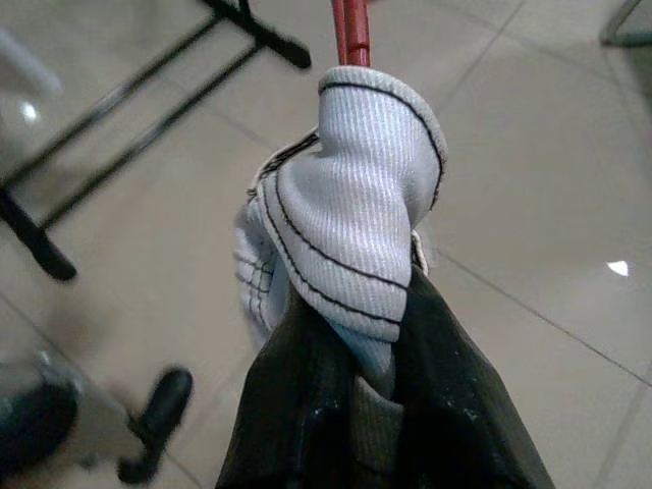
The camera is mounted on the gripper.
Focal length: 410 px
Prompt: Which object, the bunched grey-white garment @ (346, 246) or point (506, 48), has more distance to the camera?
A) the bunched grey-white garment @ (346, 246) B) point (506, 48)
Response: B

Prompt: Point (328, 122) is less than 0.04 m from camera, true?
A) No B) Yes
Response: A

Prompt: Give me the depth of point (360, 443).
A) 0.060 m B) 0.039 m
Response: A

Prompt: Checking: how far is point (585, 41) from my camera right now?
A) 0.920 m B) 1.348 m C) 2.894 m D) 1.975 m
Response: A

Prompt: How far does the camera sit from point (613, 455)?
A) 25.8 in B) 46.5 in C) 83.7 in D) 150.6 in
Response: A

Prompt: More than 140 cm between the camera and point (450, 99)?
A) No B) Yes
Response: A

